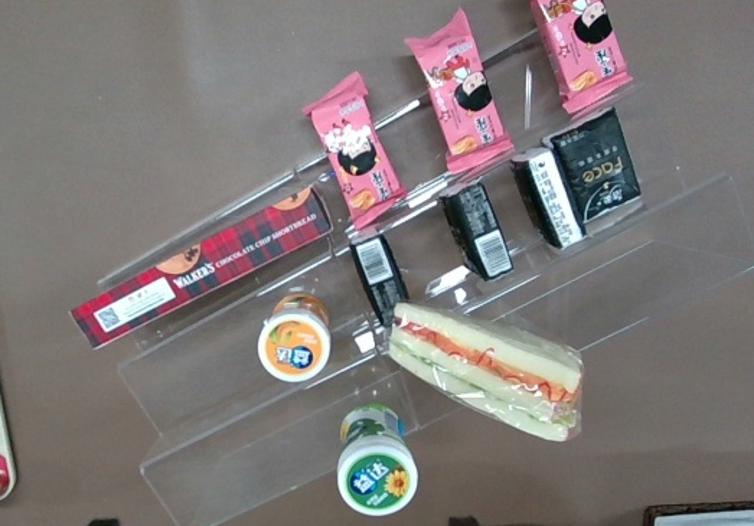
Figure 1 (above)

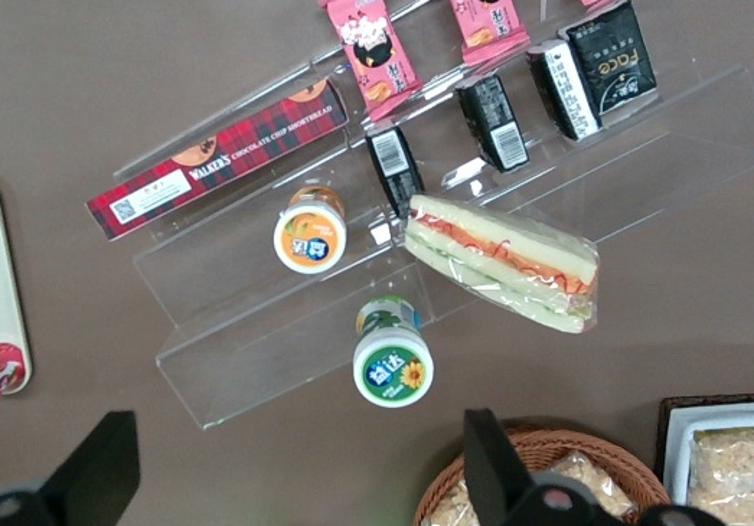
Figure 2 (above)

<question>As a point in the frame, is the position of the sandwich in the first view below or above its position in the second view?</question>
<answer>Below</answer>
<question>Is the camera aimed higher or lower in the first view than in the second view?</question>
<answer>Higher</answer>
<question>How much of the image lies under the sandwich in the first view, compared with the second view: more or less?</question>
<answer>Less</answer>
